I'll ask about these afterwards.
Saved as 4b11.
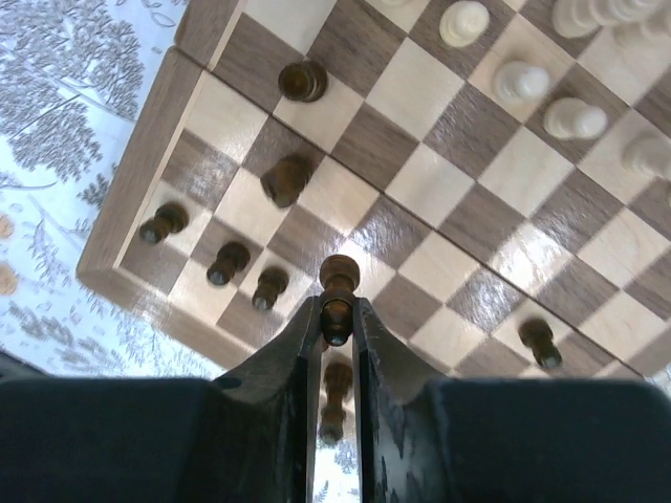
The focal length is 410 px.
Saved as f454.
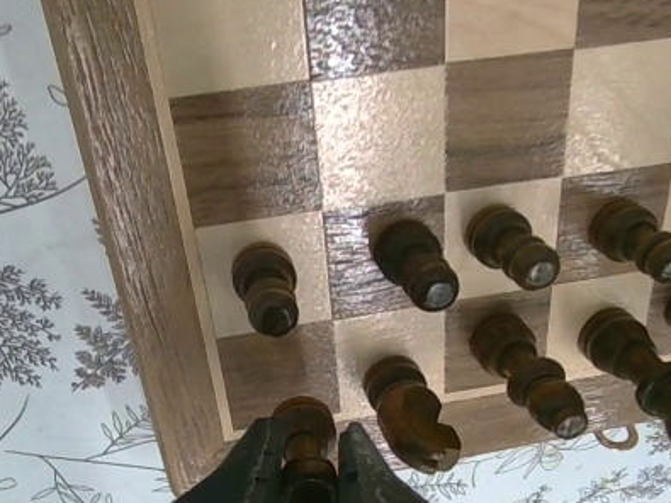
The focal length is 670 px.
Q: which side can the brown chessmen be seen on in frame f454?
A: right
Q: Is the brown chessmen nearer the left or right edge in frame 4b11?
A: left
